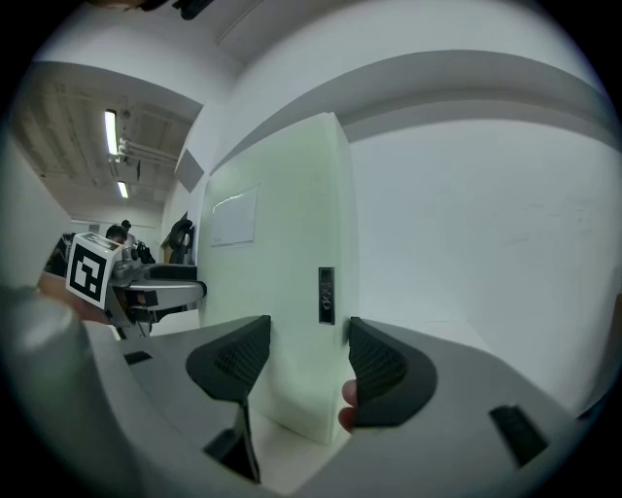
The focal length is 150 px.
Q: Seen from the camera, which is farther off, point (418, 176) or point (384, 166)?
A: Point (384, 166)
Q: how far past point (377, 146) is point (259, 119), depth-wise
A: 0.096 m
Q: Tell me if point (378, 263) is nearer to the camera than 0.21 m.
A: No
